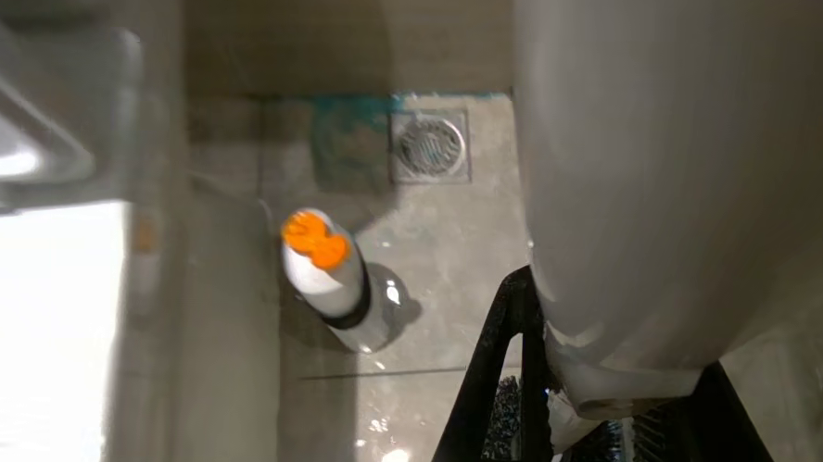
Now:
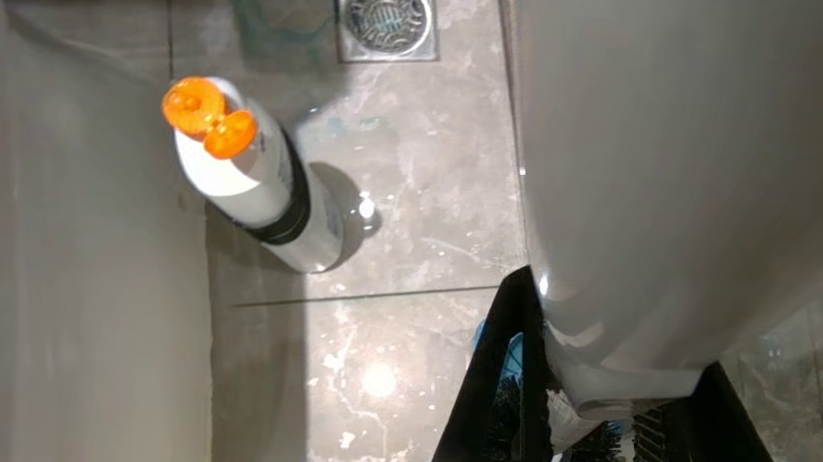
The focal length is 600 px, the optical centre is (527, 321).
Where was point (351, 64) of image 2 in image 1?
[401, 185]
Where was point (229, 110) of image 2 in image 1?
[328, 235]
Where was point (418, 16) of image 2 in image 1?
[455, 147]
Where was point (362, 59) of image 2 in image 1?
[410, 181]
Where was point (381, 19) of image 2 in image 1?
[425, 150]
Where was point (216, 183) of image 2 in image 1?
[312, 286]
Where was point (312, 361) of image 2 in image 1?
[361, 426]
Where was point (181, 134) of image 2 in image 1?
[292, 252]
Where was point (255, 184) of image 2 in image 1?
[339, 286]
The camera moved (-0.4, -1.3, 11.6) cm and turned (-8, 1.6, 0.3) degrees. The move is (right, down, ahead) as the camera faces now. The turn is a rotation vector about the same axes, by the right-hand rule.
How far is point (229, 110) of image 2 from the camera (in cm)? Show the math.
In image 1: (328, 235)
Lens distortion: small
Corrected for the turn = (328, 235) rotated by (8, -1.6, -0.3) degrees = (302, 147)
Parallax in x = 302 − 229 = 73 px
Pixels from centre = 302 − 527 = -225 px
Depth = (focal length × move right − pixels from centre × move ahead) ÷ parallax = (600 × (-0.4) − (-225) × 11.6) ÷ 73 = (-240 − (-2610)) ÷ 73 = 2370 ÷ 73 = 32.5 cm
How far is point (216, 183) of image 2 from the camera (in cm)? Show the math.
In image 1: (312, 286)
Lens distortion: small
Corrected for the turn = (312, 286) rotated by (8, -1.6, -0.3) degrees = (288, 201)
Parallax in x = 288 − 216 = 72 px
Pixels from centre = 288 − 527 = -239 px
Depth = (focal length × move right − pixels from centre × move ahead) ÷ parallax = (600 × (-0.4) − (-239) × 11.6) ÷ 72 = (-240 − (-2772.4)) ÷ 72 = 2532.4 ÷ 72 = 35.2 cm
